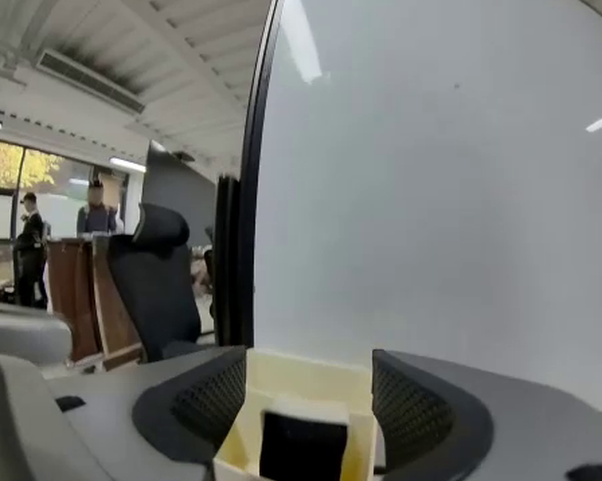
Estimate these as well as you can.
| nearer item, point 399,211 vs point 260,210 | point 399,211 |
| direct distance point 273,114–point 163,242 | 810 mm |
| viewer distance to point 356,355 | 168 mm |
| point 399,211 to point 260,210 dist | 128 mm |
